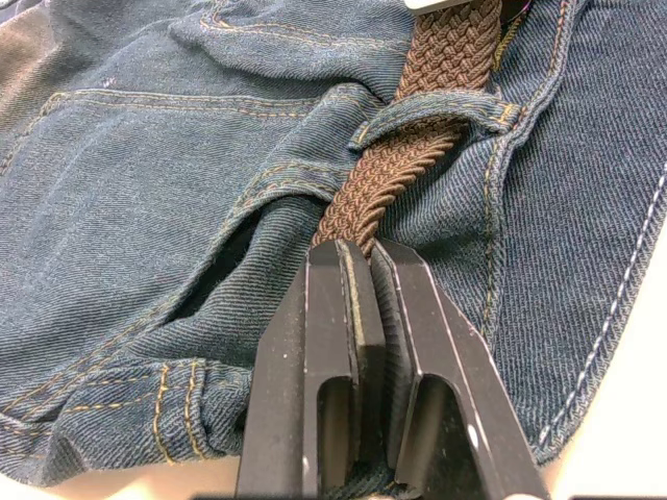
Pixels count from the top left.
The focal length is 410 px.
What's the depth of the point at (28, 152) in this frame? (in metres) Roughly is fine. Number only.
0.20

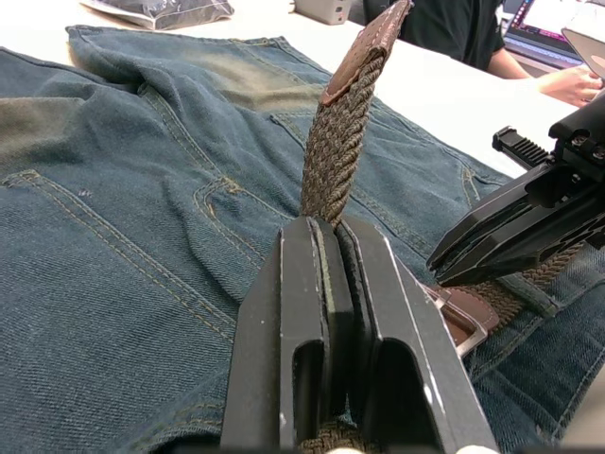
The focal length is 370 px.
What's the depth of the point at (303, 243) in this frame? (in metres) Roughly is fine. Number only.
0.07

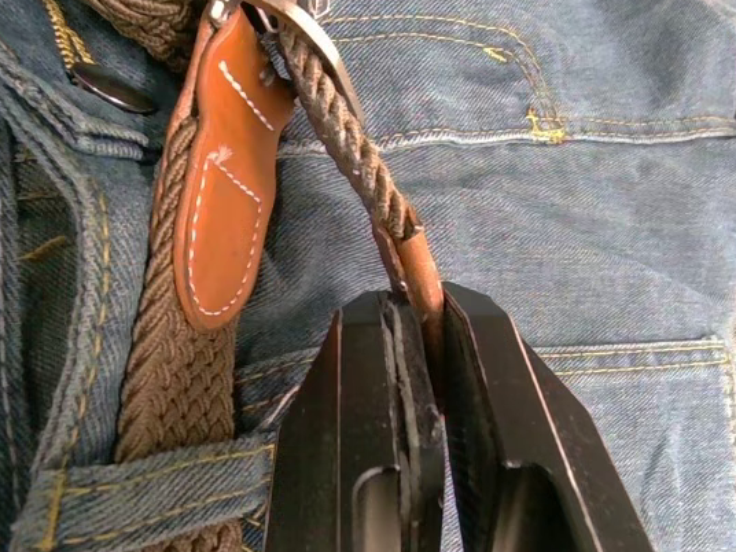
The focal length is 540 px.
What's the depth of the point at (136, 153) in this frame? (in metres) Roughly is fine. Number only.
0.10

